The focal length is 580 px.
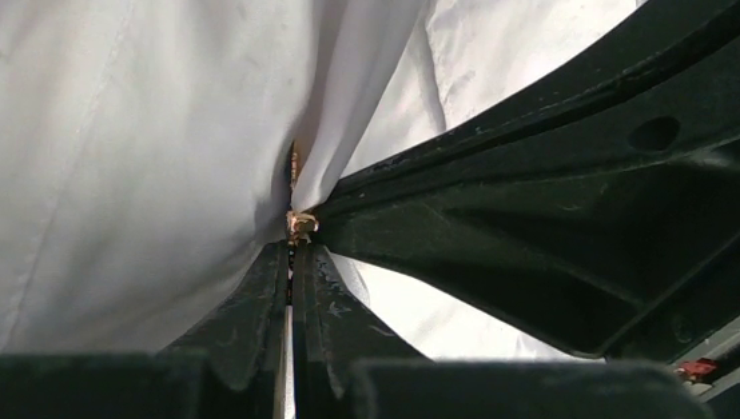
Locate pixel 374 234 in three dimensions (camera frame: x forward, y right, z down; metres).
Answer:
(0.143, 0.001, 0.006)

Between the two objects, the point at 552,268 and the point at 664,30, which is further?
the point at 552,268

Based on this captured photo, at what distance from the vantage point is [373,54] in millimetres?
173

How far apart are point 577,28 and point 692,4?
167 mm

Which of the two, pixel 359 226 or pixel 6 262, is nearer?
pixel 6 262

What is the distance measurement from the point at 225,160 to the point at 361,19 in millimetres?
64

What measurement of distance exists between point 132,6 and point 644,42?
10.5 cm

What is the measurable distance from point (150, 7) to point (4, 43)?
0.100 feet

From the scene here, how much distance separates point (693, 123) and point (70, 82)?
0.11m

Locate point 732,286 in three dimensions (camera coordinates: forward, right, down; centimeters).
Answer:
(12.3, 7.2, 1.5)

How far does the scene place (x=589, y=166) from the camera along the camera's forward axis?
0.381 feet

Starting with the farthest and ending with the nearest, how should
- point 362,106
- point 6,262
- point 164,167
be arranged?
point 362,106 → point 164,167 → point 6,262

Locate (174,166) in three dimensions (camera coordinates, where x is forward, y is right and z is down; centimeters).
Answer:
(12.2, -4.3, -1.0)

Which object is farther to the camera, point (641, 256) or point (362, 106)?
point (362, 106)

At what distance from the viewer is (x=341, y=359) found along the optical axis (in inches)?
2.98

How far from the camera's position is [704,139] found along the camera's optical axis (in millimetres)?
106

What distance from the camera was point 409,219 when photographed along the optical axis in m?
0.14

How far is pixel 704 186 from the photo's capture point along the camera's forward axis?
124 mm

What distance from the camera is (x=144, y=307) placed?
127 millimetres

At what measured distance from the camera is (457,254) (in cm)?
14.8

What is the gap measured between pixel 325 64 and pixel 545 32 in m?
0.14

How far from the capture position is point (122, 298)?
12.2 cm

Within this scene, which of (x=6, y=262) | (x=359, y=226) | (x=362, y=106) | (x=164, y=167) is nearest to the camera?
(x=6, y=262)
